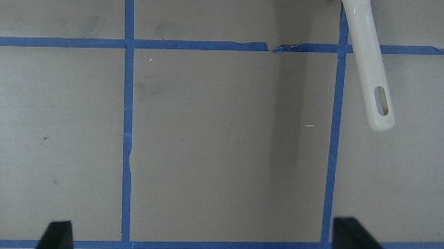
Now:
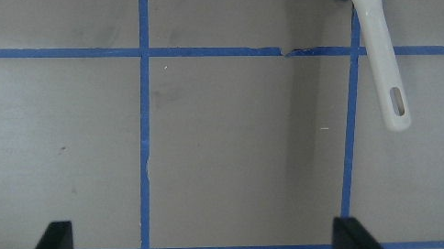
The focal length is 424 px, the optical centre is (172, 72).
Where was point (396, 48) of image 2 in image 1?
[385, 46]
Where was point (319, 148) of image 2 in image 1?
[304, 146]
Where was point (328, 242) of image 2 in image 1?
[310, 240]
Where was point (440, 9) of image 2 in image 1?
[431, 9]
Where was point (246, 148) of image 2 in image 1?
[230, 144]
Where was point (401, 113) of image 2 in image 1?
[385, 113]
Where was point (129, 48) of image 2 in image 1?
[114, 39]
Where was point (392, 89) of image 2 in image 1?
[376, 88]
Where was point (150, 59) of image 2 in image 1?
[135, 50]
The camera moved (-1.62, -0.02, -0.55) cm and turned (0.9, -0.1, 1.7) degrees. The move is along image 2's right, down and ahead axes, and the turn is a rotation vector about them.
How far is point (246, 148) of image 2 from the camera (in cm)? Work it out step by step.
In image 1: (230, 144)
Lens distortion: small
Corrected for the turn = (230, 144) rotated by (-0.9, 0.1, -1.7) degrees = (233, 149)
Parallax in x = 233 - 246 = -13 px
Pixels from centre = 233 - 172 = 61 px
Depth = (focal length * move right - pixels from centre * move ahead) / parallax = (424 * (-1.62) - 61 * (-0.55)) / (-13) = (-686.88 - (-33.55)) / (-13) = -653.33 / (-13) = 50.3 cm
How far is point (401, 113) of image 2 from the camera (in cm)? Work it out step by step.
In image 1: (385, 113)
Lens distortion: small
Corrected for the turn = (385, 113) rotated by (-0.9, 0.1, -1.7) degrees = (387, 113)
Parallax in x = 387 - 401 = -14 px
Pixels from centre = 387 - 172 = 215 px
Depth = (focal length * move right - pixels from centre * move ahead) / parallax = (424 * (-1.62) - 215 * (-0.55)) / (-14) = (-686.88 - (-118.25)) / (-14) = -568.63 / (-14) = 40.6 cm
